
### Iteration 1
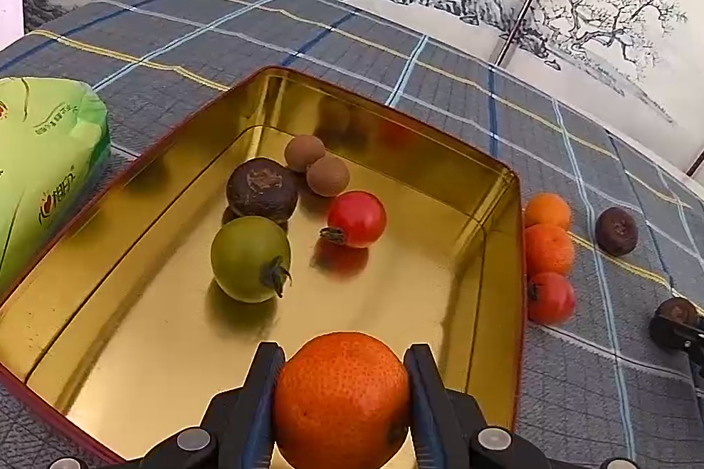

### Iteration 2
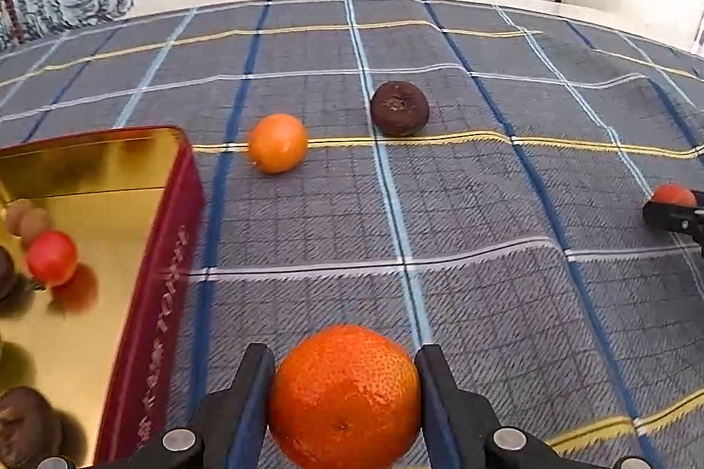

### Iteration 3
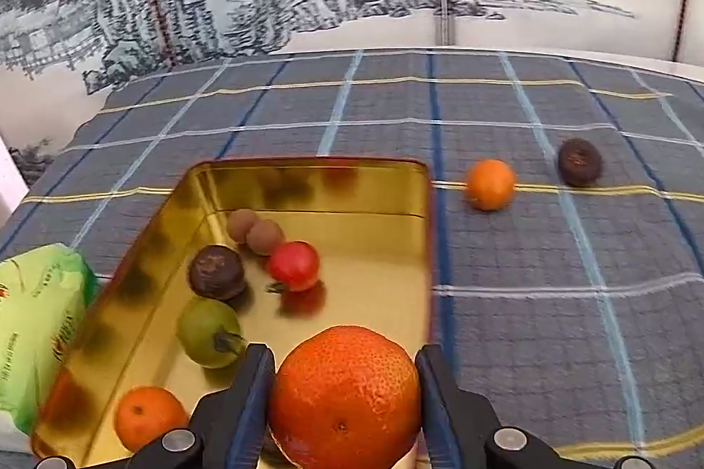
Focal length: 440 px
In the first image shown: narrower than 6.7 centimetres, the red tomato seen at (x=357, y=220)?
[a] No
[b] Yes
b
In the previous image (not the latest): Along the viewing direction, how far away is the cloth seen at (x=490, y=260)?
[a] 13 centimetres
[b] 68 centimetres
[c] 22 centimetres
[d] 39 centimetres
c
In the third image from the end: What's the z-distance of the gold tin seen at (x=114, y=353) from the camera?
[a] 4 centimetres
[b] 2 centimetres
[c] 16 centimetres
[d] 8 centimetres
c
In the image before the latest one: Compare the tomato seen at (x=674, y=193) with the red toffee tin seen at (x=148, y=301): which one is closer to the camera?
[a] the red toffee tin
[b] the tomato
a
